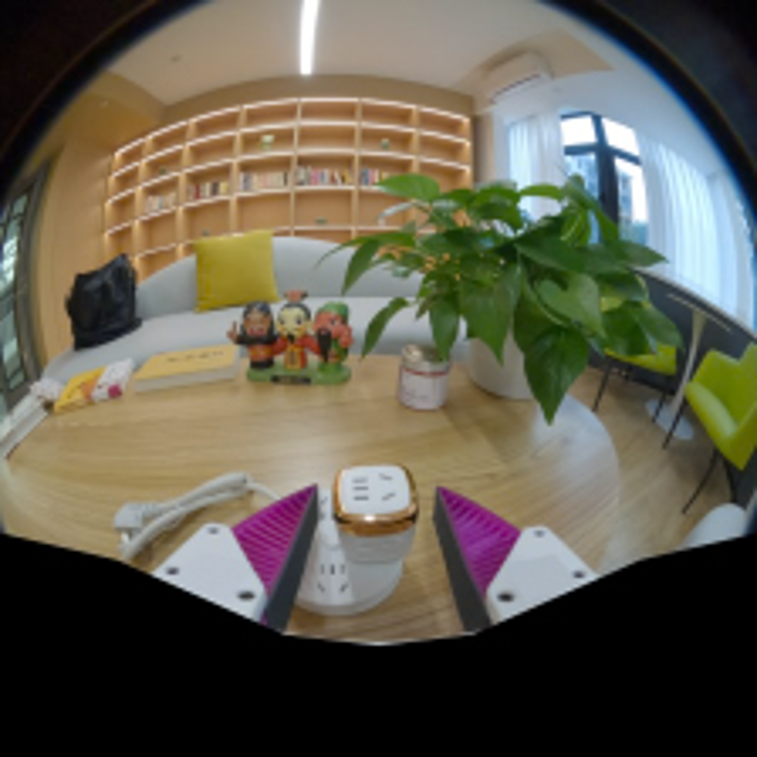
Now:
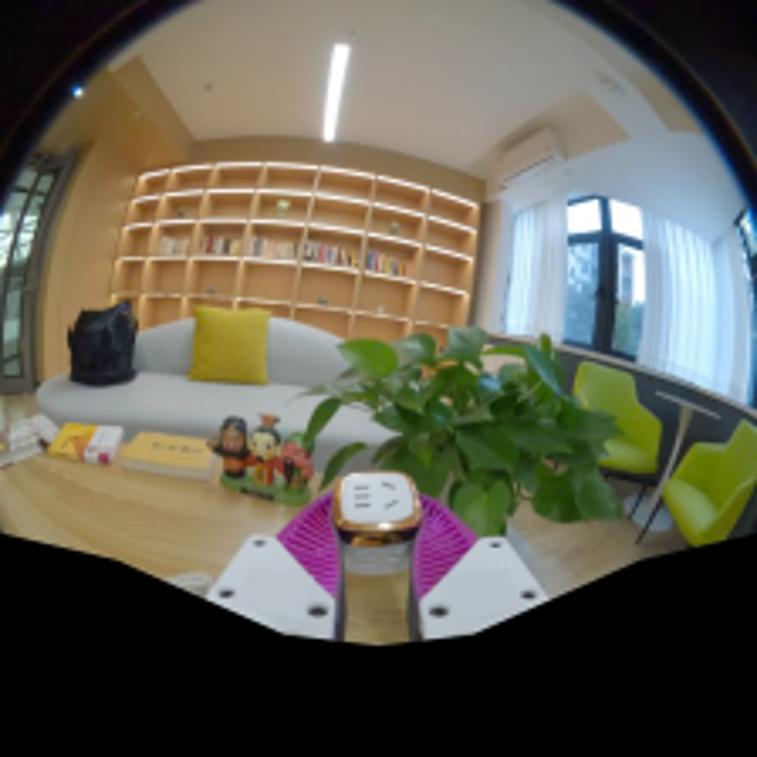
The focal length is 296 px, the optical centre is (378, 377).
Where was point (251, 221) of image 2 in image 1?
[237, 159]
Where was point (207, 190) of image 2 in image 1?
[187, 144]
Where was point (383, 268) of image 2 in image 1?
[379, 182]
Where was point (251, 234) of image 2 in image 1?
[239, 172]
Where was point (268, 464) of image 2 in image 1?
[300, 344]
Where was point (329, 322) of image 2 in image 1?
[332, 236]
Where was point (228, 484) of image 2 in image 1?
[256, 378]
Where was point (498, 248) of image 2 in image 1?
[494, 157]
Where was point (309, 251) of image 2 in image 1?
[300, 177]
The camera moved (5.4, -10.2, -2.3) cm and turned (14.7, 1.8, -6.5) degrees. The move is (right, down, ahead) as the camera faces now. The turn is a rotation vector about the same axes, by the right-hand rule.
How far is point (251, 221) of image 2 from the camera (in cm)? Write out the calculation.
In image 1: (237, 159)
Lens distortion: too large to triangulate
Depth ~ 230.3 cm
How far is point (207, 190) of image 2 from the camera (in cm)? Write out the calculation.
In image 1: (187, 144)
Lens distortion: too large to triangulate
Depth ~ 211.7 cm
